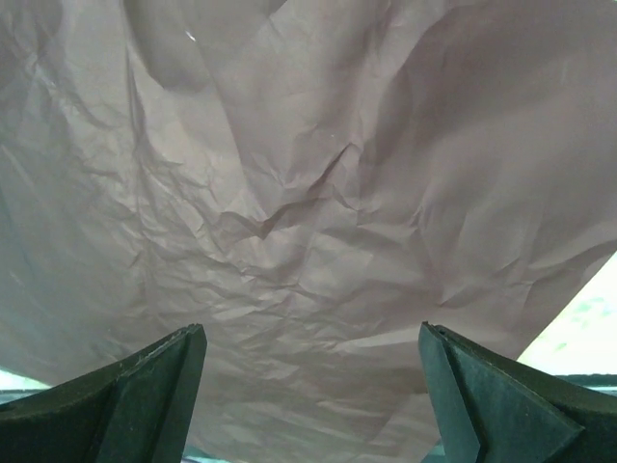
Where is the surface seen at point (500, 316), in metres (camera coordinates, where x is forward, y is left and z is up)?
(0.251, -0.118, -0.052)

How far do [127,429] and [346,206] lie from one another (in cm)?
16.7

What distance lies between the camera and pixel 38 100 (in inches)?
10.15

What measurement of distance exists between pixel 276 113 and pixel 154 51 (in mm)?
70

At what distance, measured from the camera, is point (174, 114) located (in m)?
0.233

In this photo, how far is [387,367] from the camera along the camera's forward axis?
0.317 metres

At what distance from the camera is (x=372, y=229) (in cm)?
24.0

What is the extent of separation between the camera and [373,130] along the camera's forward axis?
0.202 meters

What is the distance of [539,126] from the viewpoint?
178 mm

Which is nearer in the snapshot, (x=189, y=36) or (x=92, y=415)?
(x=92, y=415)

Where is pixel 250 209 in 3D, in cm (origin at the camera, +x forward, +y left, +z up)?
(25.8, 3.6, 1.3)

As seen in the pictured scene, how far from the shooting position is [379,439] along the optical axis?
0.383m

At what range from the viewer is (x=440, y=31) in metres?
0.168

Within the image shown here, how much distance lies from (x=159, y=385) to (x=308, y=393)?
11.38 inches

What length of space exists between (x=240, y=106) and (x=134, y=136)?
0.077 meters

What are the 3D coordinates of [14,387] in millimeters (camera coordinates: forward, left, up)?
(628, 440, -234)

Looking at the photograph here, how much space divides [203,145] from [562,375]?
0.888ft

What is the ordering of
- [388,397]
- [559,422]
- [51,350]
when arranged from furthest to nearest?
[51,350], [388,397], [559,422]

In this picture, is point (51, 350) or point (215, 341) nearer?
point (215, 341)

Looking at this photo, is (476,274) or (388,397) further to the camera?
(388,397)

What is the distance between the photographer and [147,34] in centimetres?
21.0

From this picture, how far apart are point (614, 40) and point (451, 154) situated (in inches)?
2.89

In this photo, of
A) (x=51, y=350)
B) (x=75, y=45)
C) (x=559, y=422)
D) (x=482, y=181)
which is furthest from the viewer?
(x=51, y=350)
